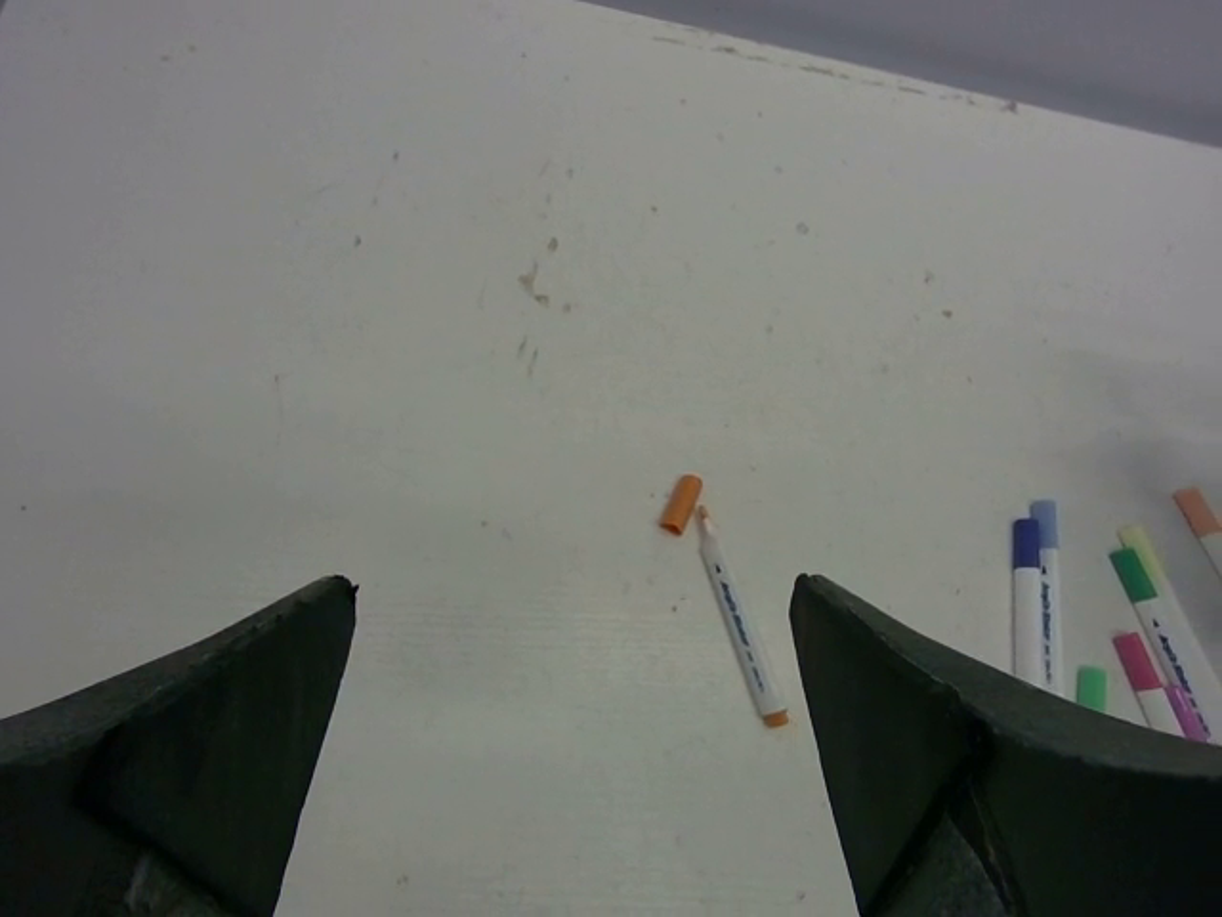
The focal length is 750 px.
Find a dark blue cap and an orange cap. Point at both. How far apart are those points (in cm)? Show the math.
Dark blue cap: pixel (1028, 545), depth ~ 41.6 cm
Orange cap: pixel (678, 503), depth ~ 37.9 cm
Gap in the image plane ~ 20.2 cm
Depth gap = 41.6 - 37.9 = 3.7 cm
Total distance = sqrt(gap in the image plane**2 + depth gap**2) = sqrt(20.2**2 + 3.7**2) = 20.5 cm
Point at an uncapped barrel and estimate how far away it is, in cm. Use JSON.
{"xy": [737, 621], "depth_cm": 36.7}
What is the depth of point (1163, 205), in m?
0.566
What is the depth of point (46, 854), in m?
0.066
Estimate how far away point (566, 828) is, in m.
0.320
